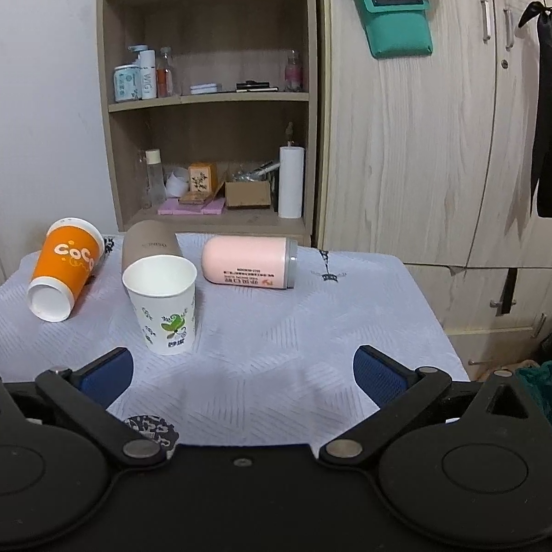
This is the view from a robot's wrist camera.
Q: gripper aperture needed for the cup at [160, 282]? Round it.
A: 2 inches
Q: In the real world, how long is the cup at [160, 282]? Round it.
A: 4 inches
